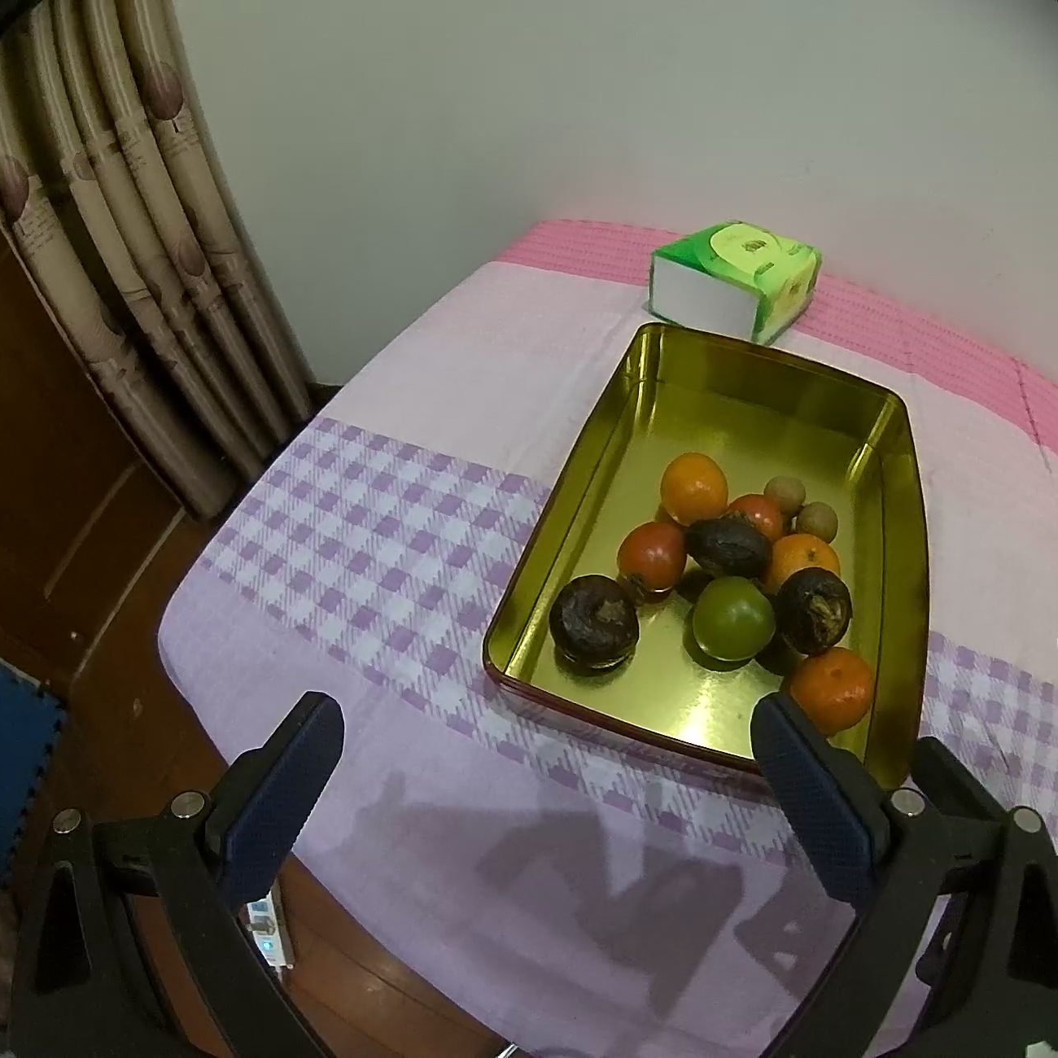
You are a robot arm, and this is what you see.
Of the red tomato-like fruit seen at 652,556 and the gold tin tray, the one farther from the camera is the gold tin tray.
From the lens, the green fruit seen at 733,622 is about 20.2 cm away.
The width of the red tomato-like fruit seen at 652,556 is 3.1 cm.
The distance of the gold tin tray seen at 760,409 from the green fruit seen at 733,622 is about 17.4 cm.
